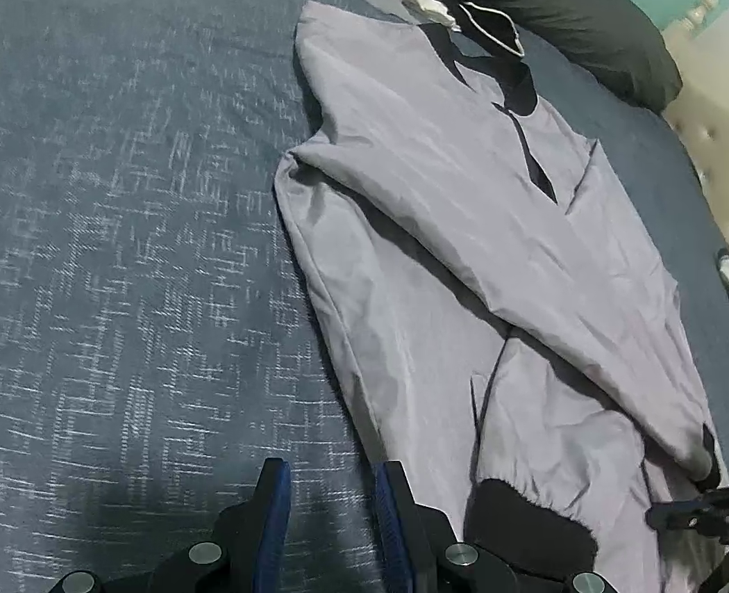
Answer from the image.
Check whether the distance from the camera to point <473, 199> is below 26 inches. Yes
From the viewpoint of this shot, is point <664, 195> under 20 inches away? No
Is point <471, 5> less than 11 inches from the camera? No
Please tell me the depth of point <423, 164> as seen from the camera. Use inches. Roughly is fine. 10 inches
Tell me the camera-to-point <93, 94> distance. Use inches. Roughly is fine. 8 inches
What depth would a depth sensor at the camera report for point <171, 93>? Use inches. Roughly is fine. 9 inches
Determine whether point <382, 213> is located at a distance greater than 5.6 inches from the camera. Yes
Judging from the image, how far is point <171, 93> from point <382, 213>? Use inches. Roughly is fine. 6 inches
